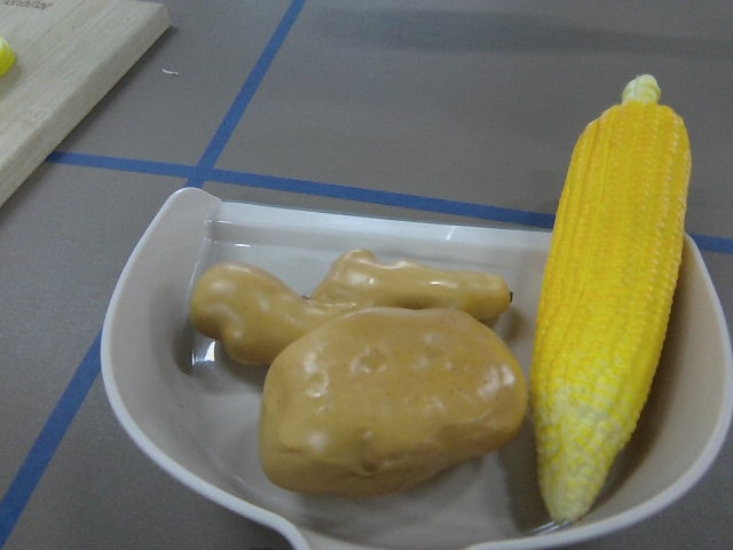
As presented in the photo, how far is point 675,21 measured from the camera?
38.8 cm

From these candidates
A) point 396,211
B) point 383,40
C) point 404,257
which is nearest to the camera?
point 404,257

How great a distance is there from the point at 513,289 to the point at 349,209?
0.316 ft

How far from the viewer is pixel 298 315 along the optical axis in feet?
0.670

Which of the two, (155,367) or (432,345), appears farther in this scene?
(155,367)

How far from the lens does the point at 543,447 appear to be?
7.15 inches

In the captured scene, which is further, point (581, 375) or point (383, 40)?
point (383, 40)

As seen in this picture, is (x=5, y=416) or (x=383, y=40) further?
(x=383, y=40)

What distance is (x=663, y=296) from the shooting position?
0.623ft

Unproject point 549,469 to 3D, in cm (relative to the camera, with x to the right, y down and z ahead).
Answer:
(6.1, 6.4, 17.8)

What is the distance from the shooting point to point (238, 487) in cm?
19.9

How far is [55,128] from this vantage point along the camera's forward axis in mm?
321

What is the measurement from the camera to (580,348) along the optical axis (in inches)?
7.31

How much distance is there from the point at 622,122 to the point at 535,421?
0.139m

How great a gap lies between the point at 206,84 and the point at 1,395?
0.753 feet

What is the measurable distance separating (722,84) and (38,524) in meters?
0.437

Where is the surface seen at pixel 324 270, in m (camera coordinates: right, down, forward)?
(-0.020, -0.003, 0.256)

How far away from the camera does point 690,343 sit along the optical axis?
0.204 metres

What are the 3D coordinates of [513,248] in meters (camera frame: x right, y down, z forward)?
(0.069, -0.014, 0.251)

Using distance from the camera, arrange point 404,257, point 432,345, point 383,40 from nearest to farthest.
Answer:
point 432,345, point 404,257, point 383,40

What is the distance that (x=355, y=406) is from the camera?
160mm

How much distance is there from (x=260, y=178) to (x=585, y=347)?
0.648 feet

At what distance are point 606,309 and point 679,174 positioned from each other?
0.072 metres
